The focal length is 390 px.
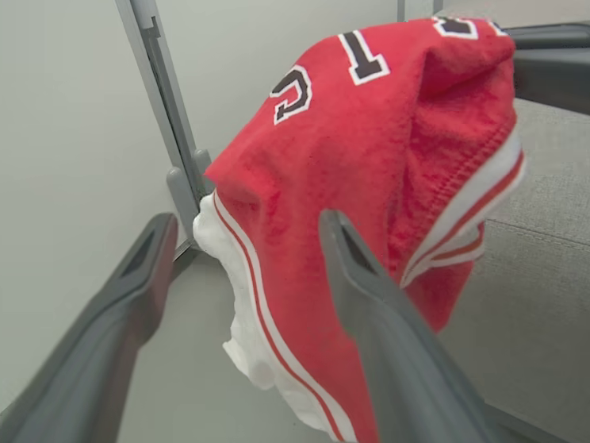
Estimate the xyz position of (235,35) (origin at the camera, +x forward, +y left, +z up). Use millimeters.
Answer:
(782, 122, 391)

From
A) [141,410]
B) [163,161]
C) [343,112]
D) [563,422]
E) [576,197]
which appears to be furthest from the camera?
[163,161]

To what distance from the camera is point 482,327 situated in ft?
1.278

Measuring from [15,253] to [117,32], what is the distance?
14.44 inches

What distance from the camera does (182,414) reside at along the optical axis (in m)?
0.607

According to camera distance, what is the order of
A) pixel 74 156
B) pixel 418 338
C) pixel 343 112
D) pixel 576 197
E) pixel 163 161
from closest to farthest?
pixel 418 338, pixel 343 112, pixel 576 197, pixel 74 156, pixel 163 161

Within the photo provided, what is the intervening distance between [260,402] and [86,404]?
603mm

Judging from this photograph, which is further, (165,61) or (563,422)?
(165,61)

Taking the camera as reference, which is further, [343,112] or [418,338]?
[343,112]

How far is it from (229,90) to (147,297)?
79.4cm

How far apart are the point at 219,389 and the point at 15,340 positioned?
1.048 ft

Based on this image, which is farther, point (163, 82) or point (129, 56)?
point (163, 82)

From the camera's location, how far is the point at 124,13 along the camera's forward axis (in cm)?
56.6

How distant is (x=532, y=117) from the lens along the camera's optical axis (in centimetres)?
42.5

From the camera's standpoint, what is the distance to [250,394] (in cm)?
62.2

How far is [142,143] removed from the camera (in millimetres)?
656

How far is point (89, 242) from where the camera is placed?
61.6cm

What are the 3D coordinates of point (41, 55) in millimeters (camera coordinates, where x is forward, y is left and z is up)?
(480, 344, 226)

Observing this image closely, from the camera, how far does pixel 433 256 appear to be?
155 mm

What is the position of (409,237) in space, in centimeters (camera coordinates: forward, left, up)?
(14.3, -4.1, -0.5)

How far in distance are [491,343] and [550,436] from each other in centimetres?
12.4

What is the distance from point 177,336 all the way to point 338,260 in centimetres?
70.4

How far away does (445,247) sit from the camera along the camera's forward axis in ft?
0.510
